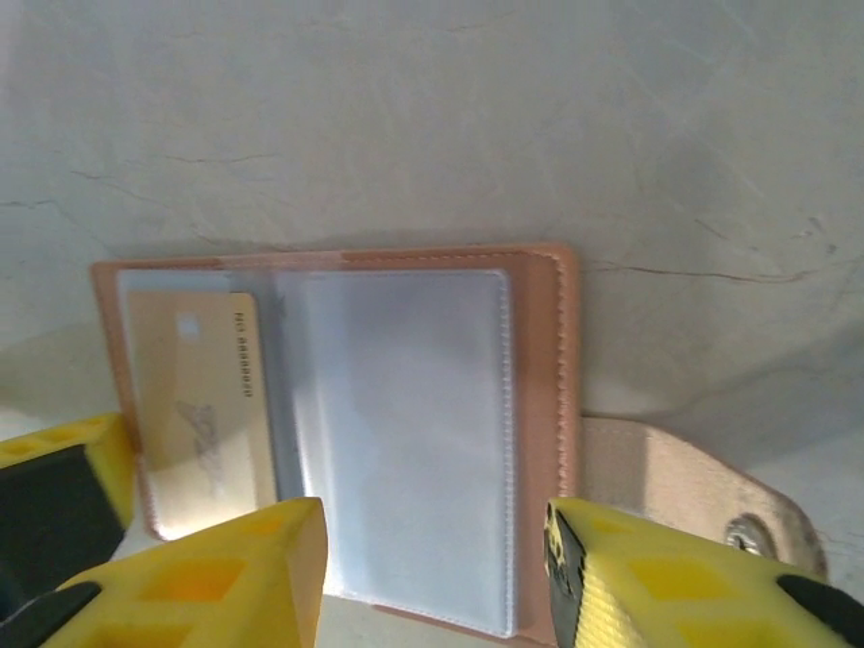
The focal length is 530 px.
**Quick check: fingertips to the card holder located at (405,432), along the approach axis, how far?
(A) 24 mm
(B) 50 mm**
(B) 50 mm

**What left-right shift would put the TCP in line with the card holder located at (405,432)?**
left 7 mm

